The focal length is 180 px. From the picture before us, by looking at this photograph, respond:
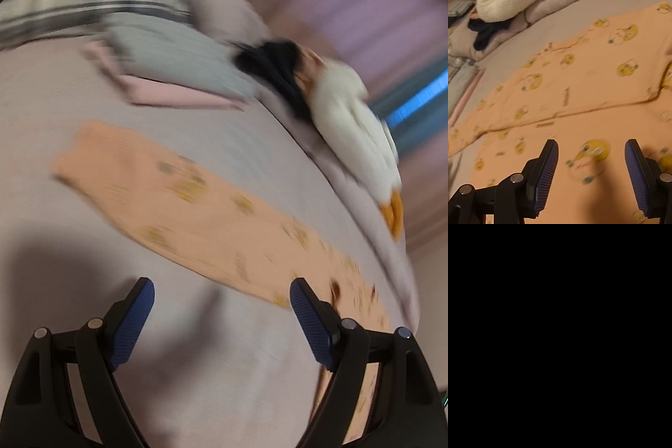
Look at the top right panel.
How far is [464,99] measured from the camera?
0.598m

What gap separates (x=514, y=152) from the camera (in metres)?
0.233

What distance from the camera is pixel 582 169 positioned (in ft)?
0.516

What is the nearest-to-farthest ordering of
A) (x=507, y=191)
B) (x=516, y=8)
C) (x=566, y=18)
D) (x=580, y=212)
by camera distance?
(x=507, y=191)
(x=580, y=212)
(x=566, y=18)
(x=516, y=8)

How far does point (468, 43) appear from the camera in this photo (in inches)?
30.98

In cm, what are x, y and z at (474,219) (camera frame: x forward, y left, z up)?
(6.1, 3.9, -4.6)

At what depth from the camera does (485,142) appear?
0.308m

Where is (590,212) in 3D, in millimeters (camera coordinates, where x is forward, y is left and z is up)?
(130, -21, -82)

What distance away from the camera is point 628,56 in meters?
0.182

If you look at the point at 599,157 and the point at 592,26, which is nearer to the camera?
the point at 599,157

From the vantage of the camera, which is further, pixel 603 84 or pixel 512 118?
pixel 512 118

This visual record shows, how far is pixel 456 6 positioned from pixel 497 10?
0.943 m

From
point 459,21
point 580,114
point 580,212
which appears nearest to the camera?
point 580,212

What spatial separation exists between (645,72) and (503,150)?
213 mm

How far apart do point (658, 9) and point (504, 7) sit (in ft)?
1.599

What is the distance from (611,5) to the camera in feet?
0.971

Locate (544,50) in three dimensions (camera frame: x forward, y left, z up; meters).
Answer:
(0.341, 0.033, 0.118)

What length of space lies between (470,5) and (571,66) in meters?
1.352

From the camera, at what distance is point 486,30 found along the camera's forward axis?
2.131ft

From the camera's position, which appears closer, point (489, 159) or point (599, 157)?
point (599, 157)

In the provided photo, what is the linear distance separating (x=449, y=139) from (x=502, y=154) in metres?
0.414

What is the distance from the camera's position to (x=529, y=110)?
0.834 feet

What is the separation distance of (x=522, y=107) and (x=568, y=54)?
10.9 cm
